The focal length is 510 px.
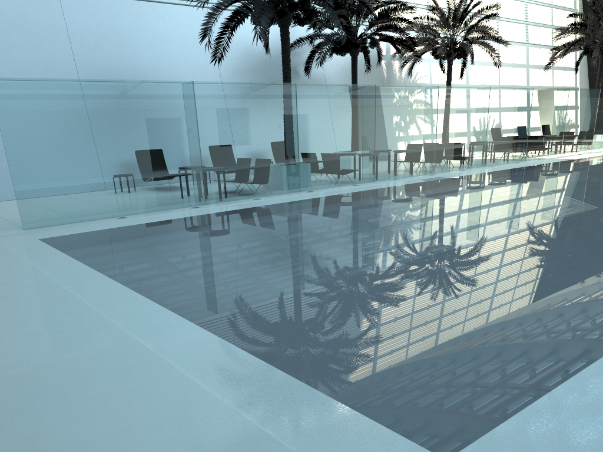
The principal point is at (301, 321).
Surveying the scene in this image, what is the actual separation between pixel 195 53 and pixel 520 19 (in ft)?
72.0

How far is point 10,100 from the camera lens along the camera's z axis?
915cm

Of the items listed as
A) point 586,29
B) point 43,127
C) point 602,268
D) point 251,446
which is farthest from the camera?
point 586,29

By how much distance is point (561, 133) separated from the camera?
2140cm

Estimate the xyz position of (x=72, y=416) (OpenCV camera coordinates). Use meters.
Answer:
(-1.42, 0.59, 3.17)

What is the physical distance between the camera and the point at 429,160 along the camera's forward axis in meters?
16.6

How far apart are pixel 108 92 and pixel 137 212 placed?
93.7 inches

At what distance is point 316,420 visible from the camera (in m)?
3.08

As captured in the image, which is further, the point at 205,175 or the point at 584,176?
the point at 584,176

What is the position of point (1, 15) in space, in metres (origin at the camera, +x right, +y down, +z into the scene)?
(-8.40, -8.59, 14.38)

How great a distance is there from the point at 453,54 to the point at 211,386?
23.4m

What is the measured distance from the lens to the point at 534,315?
4.60 m

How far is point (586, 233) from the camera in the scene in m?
7.64

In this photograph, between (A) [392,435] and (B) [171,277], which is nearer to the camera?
(A) [392,435]

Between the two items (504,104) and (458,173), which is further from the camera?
(504,104)

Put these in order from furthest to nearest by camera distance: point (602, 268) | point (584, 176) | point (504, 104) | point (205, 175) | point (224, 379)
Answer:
point (504, 104) → point (584, 176) → point (205, 175) → point (602, 268) → point (224, 379)

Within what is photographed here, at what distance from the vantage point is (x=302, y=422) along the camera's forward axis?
120 inches

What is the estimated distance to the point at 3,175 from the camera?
47.8ft

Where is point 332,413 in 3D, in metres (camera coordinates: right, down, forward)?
(0.19, 0.57, 3.16)

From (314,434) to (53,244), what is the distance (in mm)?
7299

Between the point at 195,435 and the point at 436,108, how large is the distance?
1596 cm

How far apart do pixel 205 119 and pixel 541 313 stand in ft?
30.4

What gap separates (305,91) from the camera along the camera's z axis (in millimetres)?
12982
